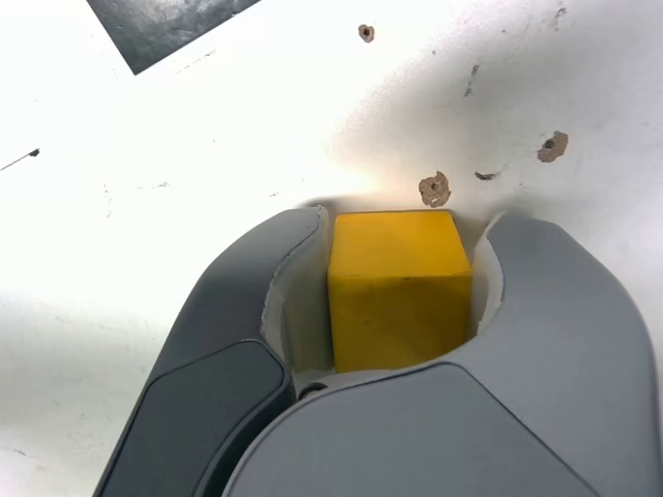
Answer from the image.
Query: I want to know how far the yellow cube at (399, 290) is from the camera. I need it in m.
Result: 0.114m
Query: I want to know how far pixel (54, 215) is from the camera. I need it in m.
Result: 0.160m
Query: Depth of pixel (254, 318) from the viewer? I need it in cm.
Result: 8.1cm
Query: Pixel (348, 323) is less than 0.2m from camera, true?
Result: Yes
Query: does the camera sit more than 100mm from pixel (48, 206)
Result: Yes
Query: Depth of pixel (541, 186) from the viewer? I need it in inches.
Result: 5.4in
